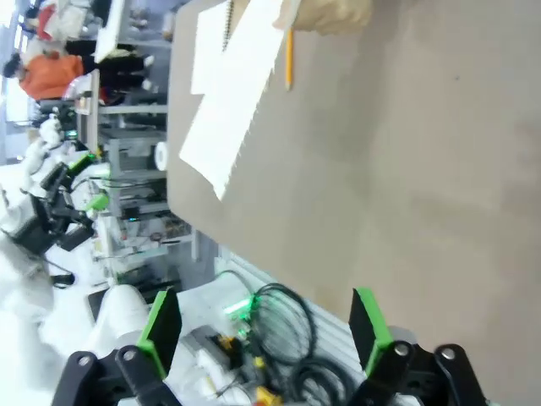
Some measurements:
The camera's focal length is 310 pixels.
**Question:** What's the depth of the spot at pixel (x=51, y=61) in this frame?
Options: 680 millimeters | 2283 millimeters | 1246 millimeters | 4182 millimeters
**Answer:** 2283 millimeters

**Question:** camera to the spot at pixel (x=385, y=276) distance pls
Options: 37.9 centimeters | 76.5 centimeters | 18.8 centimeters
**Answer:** 37.9 centimeters

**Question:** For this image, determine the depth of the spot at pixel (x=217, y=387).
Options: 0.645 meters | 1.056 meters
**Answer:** 1.056 meters

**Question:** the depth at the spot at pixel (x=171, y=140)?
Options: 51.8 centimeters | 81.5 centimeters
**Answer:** 81.5 centimeters

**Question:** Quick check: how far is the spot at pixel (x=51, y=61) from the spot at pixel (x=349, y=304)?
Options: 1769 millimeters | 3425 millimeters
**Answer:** 3425 millimeters

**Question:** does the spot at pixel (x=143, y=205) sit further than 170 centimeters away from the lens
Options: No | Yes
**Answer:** Yes

